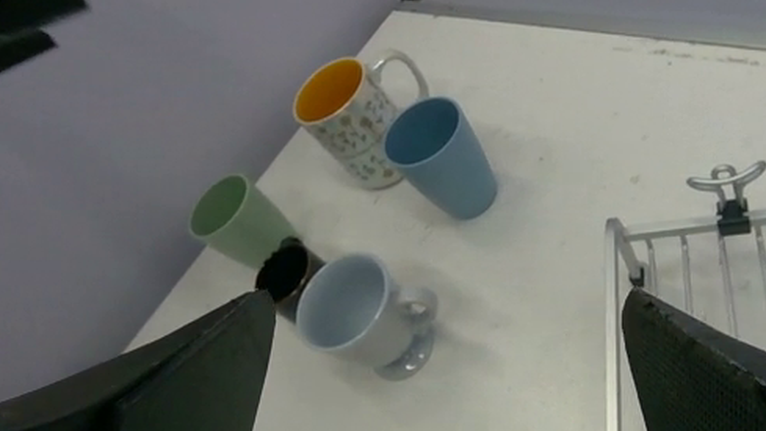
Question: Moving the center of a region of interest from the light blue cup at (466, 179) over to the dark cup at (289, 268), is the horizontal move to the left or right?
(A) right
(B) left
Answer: (B) left

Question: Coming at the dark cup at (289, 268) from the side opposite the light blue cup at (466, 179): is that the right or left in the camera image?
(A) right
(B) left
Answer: (B) left

